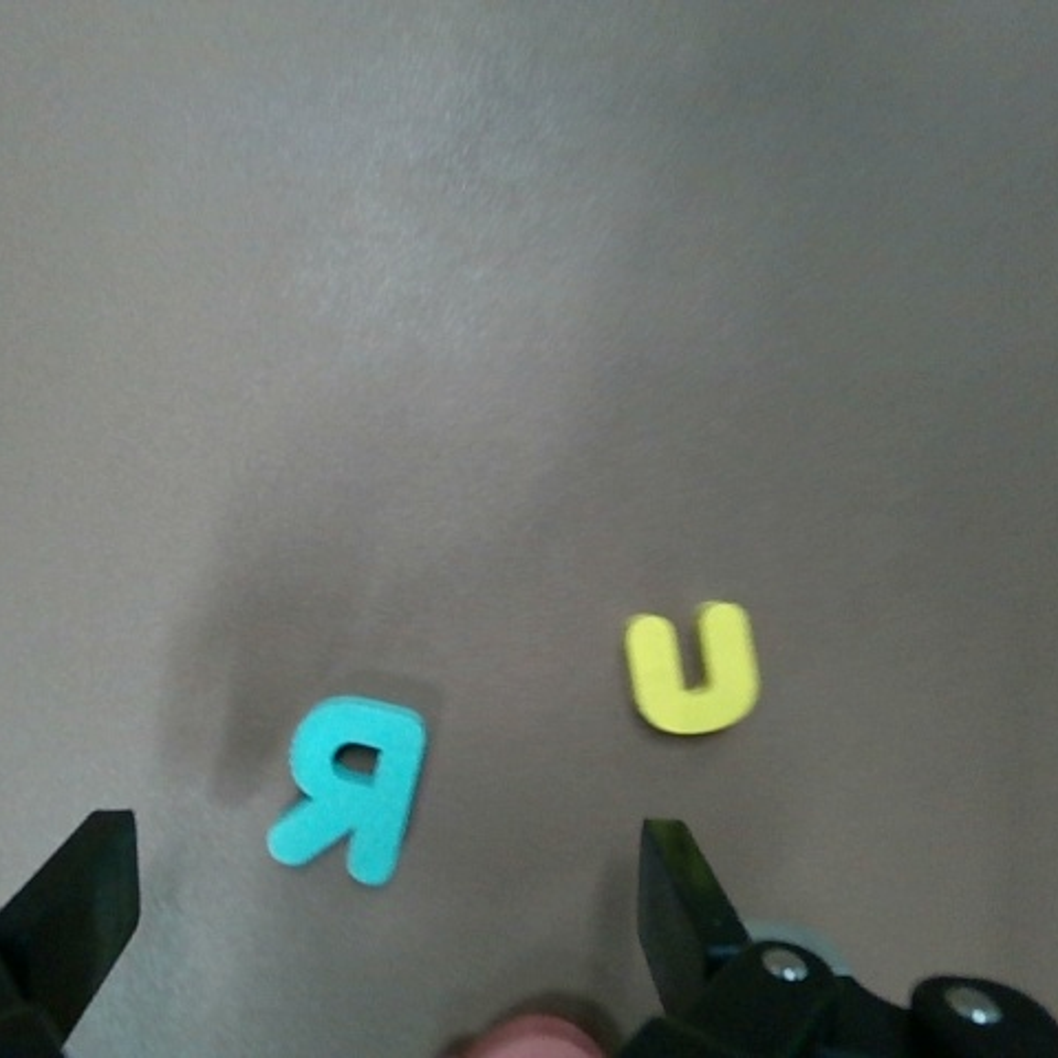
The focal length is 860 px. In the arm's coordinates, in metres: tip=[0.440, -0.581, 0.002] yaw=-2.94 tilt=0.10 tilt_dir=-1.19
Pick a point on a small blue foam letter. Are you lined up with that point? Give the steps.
Small blue foam letter: pixel (364, 805)
Spot straight below the gripper: (390, 857)
Error right in the picture ≈ -0.005 m
Error up in the picture ≈ 0.010 m
Picture right, in the arm's axes = (cos(yaw), sin(yaw)) = (cos(-2.94), sin(-2.94)) = (-0.980, -0.200)
Picture up, in the arm's axes = (-sin(yaw), cos(yaw)) = (0.200, -0.980)
Move = error right * picture right + error up * picture up = -0.005 * (-0.980, -0.200) + 0.010 * (0.200, -0.980) = (0.007, -0.009) m
Target = tip + move = (0.440, -0.581) + (0.007, -0.009) = (0.447, -0.590) m
Distance to move = sqrt(0.007^2 + (-0.009)^2) = 0.011 m
Lined up (within 0.02 m)? 0.011 < 0.02, so yes
